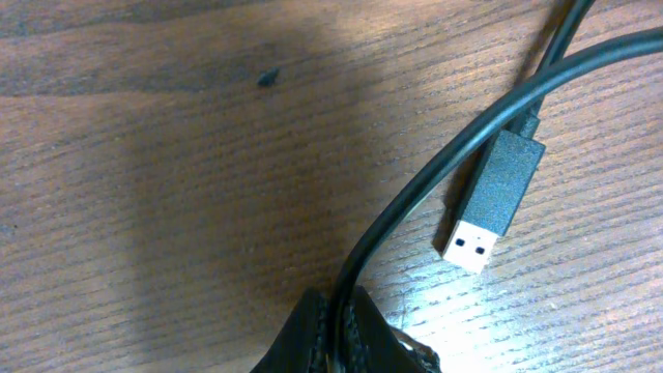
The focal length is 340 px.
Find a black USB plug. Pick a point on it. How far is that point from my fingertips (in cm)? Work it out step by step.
Where the fingertips would meet: at (330, 305), depth ≈ 9.5 cm
Black USB plug: at (512, 154), depth ≈ 9.0 cm
Forward = object depth − fingertip depth = 9.0 − 9.5 = -0.5 cm
Right of the fingertips ≈ 4.9 cm
Down from the fingertips ≈ -4.2 cm
Distance = √(forward² + right² + down²) = √((-0.5)² + 4.9² + (-4.2)²) = 6.5 cm
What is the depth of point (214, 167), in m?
0.09
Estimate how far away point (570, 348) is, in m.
0.10
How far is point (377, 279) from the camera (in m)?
0.10
